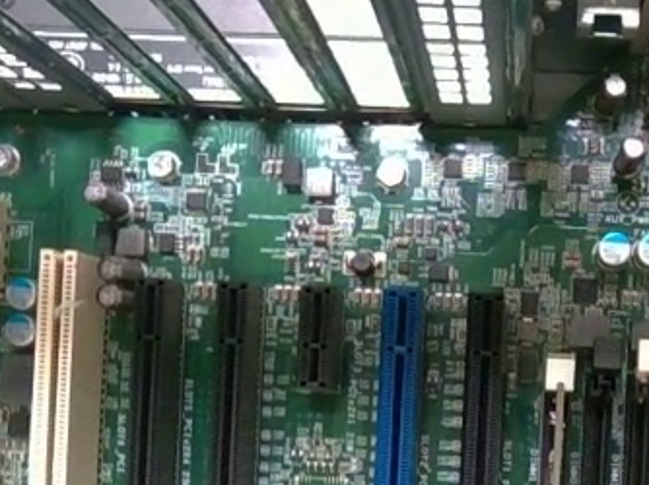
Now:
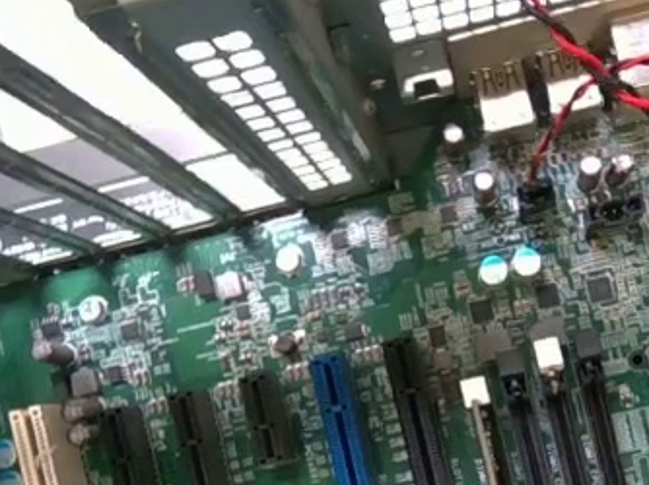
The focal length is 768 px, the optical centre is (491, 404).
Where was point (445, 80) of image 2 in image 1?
[632, 21]
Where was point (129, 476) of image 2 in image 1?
[151, 357]
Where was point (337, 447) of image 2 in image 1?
[388, 391]
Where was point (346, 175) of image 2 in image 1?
[487, 97]
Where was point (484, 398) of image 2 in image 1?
[569, 385]
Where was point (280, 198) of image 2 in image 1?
[405, 103]
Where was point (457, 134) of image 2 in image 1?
[619, 89]
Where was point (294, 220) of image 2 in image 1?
[409, 132]
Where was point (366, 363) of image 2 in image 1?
[443, 310]
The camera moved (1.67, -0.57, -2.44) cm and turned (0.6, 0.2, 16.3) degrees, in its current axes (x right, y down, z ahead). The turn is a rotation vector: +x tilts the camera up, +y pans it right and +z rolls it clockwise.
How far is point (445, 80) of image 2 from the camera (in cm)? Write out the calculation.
Match in image 1: (632, 21)
Lens distortion: small
With the camera's turn undone = (632, 21) rotated by (-0.6, -0.2, -16.3) degrees = (517, 7)
Disparity in y = 7 - 80 = -73 px
Pixels from centre = 7 - 404 = -397 px
Depth = (focal length × move down - pixels from centre × move ahead) / disparity = (768 × (-0.57) - (-397) × (-2.44)) / (-73) = (-437.76 - 968.68) / (-73) = -1406.44 / (-73) = 19.3 cm
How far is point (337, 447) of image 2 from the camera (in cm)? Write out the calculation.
Match in image 1: (388, 391)
Lens distortion: small
With the camera's turn undone = (388, 391) rotated by (-0.6, -0.2, -16.3) degrees = (387, 429)
Disparity in x = 387 - 337 = 50 px
Pixels from centre = 387 - 491 = -104 px
Depth = (focal length × move right - pixels from centre × move ahead) / disparity = (768 × 1.67 - (-104) × (-2.44)) / 50 = (1282.56 - 253.76) / 50 = 1028.8 / 50 = 20.6 cm
